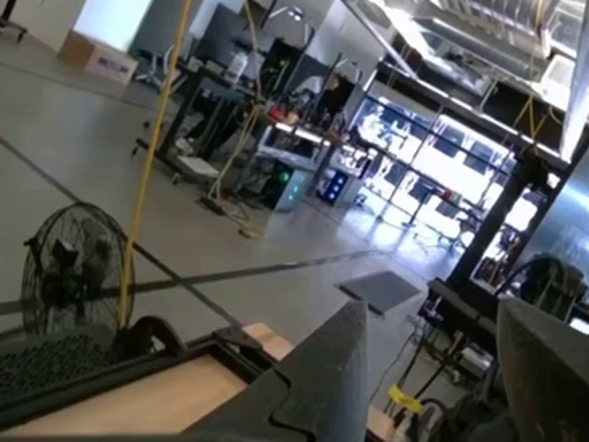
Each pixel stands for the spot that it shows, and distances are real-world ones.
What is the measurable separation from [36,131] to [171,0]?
2887mm

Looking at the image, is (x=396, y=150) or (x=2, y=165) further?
(x=396, y=150)

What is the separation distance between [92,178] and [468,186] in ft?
11.13

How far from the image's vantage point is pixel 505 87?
5.25 metres

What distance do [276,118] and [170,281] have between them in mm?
2366

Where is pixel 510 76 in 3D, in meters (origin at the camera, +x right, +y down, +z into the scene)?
(2.160, -1.453, 4.961)

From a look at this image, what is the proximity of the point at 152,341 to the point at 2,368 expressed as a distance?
0.18 metres

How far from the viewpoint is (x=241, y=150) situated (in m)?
4.82

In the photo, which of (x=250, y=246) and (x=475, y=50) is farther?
(x=475, y=50)

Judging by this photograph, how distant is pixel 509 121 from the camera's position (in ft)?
17.09

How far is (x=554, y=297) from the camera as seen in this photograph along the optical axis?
0.62m

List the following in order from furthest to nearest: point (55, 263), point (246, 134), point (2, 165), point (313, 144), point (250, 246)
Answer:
1. point (313, 144)
2. point (246, 134)
3. point (250, 246)
4. point (2, 165)
5. point (55, 263)

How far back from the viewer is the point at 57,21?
233.91 inches

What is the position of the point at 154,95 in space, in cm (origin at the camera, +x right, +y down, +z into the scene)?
(-165.1, -150.9, 666.1)

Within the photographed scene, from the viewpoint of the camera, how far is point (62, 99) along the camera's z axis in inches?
198.57

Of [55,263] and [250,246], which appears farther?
[250,246]

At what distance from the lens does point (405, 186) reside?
5.32 m

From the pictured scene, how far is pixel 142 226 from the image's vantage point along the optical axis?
11.147 feet

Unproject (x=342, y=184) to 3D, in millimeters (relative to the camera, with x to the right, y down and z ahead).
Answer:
(526, -384, 5523)

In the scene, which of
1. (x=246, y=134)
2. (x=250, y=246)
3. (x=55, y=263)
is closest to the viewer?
(x=55, y=263)

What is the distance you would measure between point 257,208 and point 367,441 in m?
4.26

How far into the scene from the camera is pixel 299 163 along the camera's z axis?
16.936 feet

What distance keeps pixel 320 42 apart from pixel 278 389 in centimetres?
578.9
